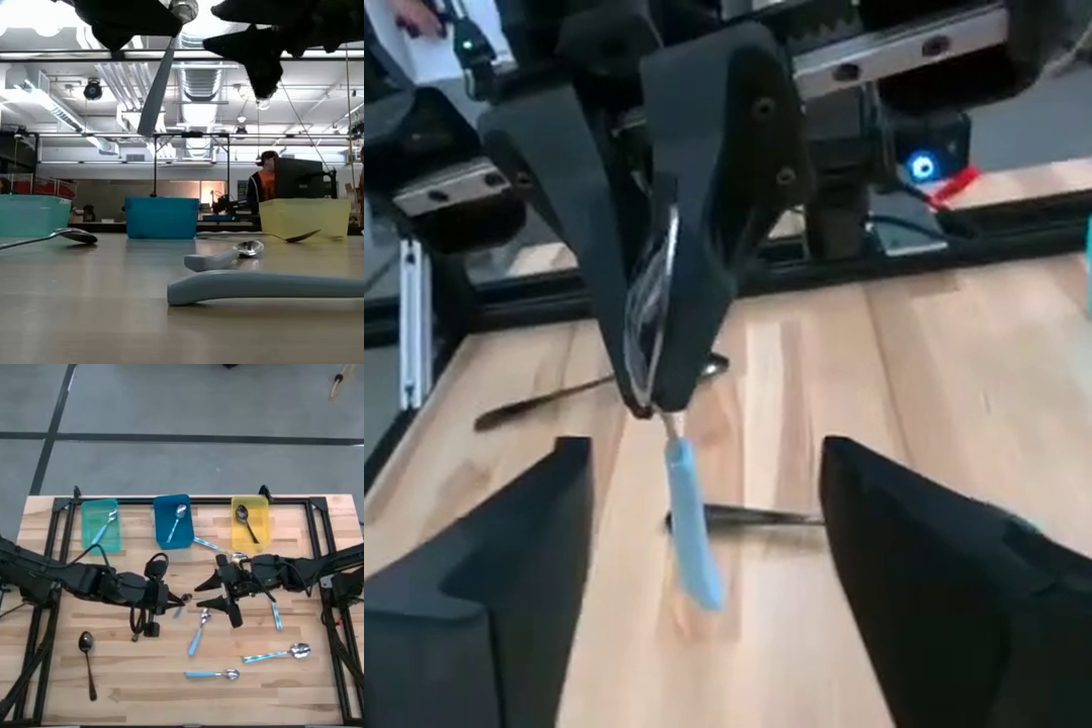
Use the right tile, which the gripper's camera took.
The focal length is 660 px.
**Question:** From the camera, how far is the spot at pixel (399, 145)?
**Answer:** 16.6 cm

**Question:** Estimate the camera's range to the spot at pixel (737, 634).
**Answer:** 32.4 cm

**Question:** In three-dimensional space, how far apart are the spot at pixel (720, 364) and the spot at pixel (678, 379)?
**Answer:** 36.9 cm

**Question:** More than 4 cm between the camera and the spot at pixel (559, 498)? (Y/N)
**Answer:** Y

